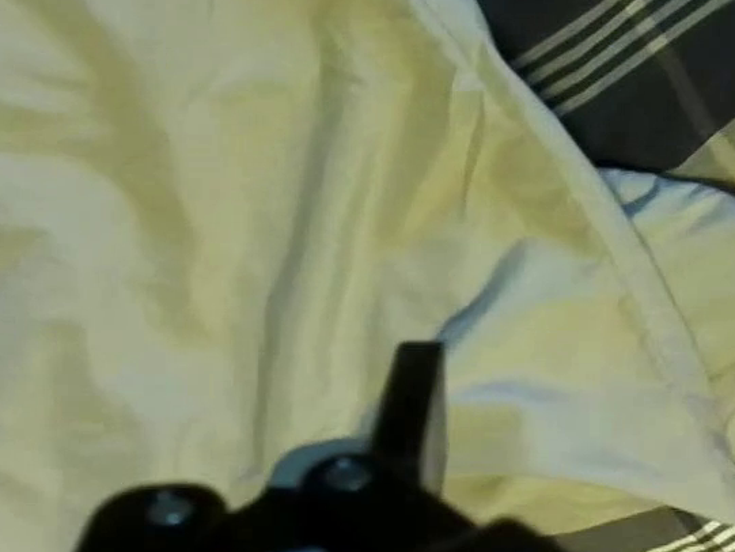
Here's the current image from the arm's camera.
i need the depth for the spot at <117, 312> 54 centimetres.
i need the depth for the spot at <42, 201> 51 centimetres.
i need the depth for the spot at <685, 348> 51 centimetres.
